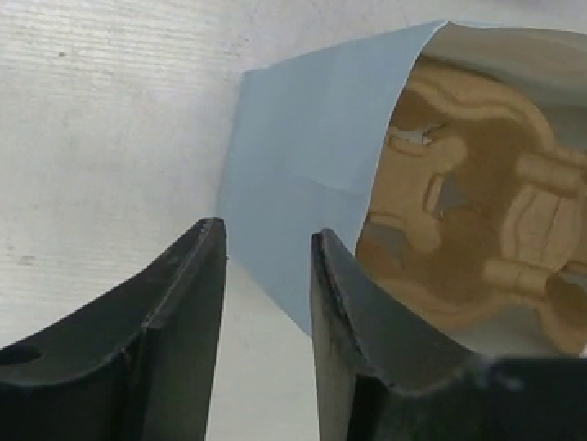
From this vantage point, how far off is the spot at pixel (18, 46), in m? 0.381
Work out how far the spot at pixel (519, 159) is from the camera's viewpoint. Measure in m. 0.267
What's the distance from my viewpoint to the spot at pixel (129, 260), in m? 0.424
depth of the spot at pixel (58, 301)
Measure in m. 0.416
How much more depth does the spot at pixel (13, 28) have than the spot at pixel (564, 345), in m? 0.090
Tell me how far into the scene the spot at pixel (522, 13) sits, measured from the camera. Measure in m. 0.471
